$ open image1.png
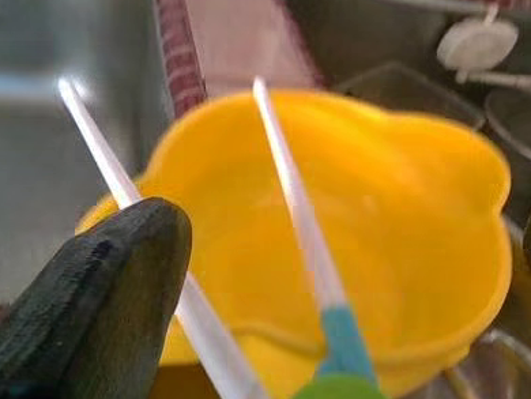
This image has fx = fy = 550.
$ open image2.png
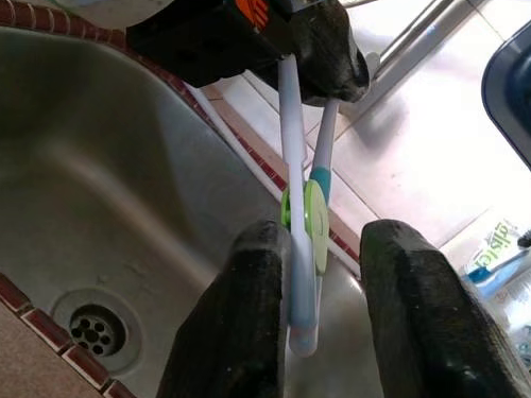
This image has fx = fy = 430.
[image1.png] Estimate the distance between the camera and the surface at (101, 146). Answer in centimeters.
15.1 cm
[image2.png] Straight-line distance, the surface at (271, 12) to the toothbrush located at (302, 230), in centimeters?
6.0 cm
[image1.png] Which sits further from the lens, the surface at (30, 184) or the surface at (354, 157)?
the surface at (30, 184)
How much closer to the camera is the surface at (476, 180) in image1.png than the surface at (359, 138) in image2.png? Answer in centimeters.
32.0 cm
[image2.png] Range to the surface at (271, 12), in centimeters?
11.8 cm
